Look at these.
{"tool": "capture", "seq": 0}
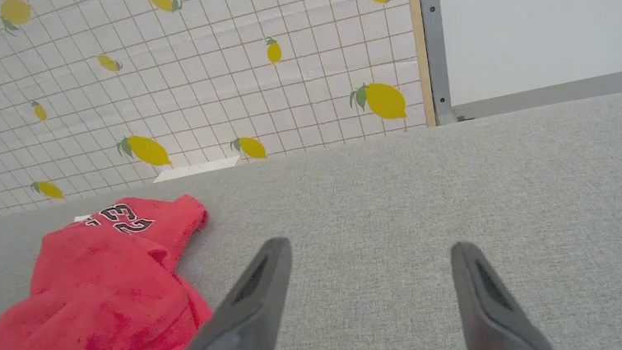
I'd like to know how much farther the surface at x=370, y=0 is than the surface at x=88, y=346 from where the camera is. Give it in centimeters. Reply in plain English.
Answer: The surface at x=370, y=0 is more remote from the camera than the surface at x=88, y=346 by 61.1 cm.
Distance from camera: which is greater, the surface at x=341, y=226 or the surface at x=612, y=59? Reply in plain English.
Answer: For the surface at x=341, y=226 versus the surface at x=612, y=59, the deeper object is the surface at x=612, y=59.
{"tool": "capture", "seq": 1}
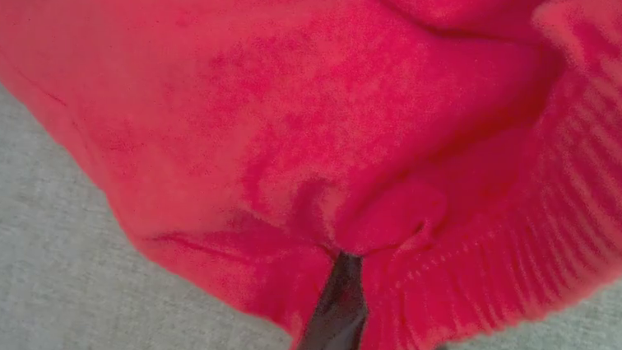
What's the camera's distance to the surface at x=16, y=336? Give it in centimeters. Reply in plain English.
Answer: Along the camera's viewing axis, the surface at x=16, y=336 is 13.2 cm out.
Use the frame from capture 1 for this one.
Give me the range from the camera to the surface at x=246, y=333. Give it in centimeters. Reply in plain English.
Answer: The photo places the surface at x=246, y=333 at a depth of 10.9 cm.
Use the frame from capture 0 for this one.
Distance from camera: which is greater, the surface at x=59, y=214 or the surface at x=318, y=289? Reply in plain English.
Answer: Of the surface at x=59, y=214 and the surface at x=318, y=289, the more remote from the camera is the surface at x=59, y=214.
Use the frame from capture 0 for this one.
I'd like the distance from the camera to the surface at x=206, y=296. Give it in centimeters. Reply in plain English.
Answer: The camera depth at the surface at x=206, y=296 is 26.9 cm.
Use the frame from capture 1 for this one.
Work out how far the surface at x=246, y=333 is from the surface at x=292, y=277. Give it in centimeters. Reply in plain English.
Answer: As the crow flies, the surface at x=246, y=333 to the surface at x=292, y=277 is 2.3 cm.
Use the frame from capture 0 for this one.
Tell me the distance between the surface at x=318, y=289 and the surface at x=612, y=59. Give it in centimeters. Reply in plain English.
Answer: The Euclidean distance from the surface at x=318, y=289 to the surface at x=612, y=59 measures 107.0 cm.
